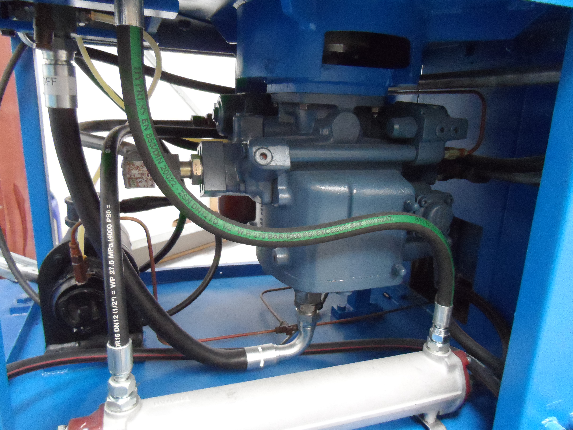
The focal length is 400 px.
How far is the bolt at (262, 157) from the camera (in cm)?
61.5
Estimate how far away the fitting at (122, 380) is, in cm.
42.9
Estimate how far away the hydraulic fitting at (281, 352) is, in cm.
67.0
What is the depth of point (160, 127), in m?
0.680
